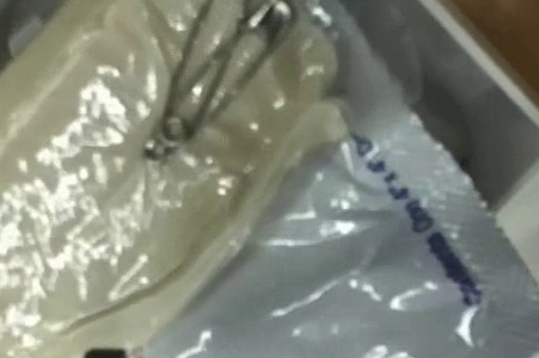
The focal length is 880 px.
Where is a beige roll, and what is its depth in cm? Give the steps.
Pixel: (86, 165)
Edge pixels: (13, 60), (227, 259)
Apparent size = sqrt((227 - 13)^2 + (259 - 60)^2) = 292 px
True size: about 5.5 cm
Depth = focal length * true size / apparent size = 880 * 5.5 / 292 = 16.6 cm
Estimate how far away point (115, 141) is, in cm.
16.4
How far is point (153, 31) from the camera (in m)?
0.157
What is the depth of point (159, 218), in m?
0.167
